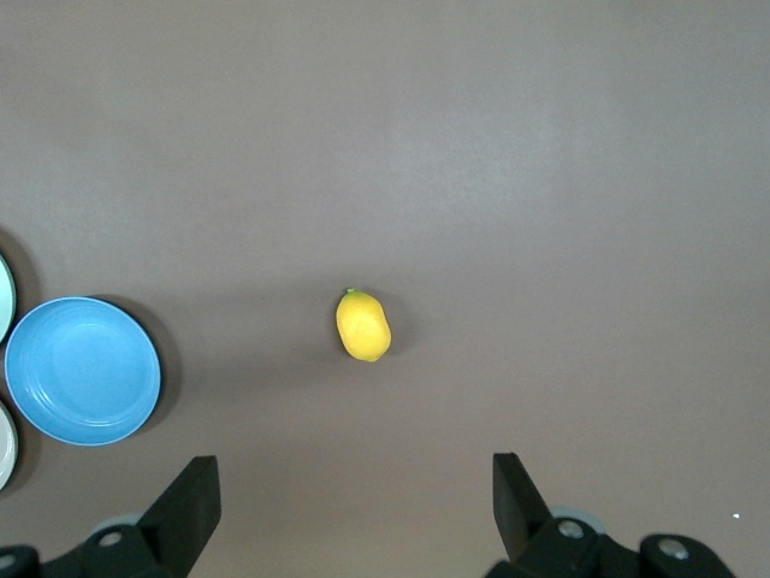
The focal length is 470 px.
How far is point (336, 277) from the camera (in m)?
0.598
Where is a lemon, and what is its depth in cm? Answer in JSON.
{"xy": [362, 324], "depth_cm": 54.8}
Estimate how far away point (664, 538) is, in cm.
9.9
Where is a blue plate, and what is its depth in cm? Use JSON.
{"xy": [81, 361], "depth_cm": 61.0}
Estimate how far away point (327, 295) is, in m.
0.602
